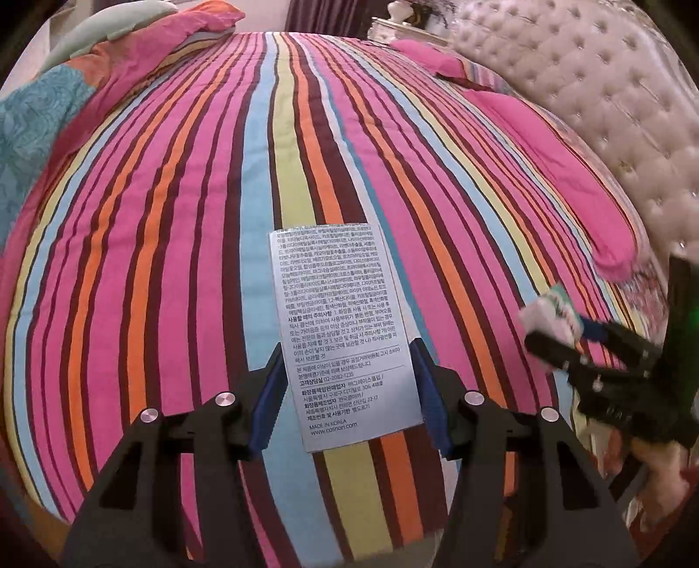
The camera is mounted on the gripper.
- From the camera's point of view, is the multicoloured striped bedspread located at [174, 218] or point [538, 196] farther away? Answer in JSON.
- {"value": "point [538, 196]"}
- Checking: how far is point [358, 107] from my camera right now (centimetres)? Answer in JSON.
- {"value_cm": 37.0}
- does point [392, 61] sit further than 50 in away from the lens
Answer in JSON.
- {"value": false}
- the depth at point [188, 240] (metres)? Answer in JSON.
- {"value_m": 0.193}
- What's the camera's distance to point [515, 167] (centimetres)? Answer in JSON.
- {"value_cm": 42.6}
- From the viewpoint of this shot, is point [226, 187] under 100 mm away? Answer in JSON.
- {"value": false}
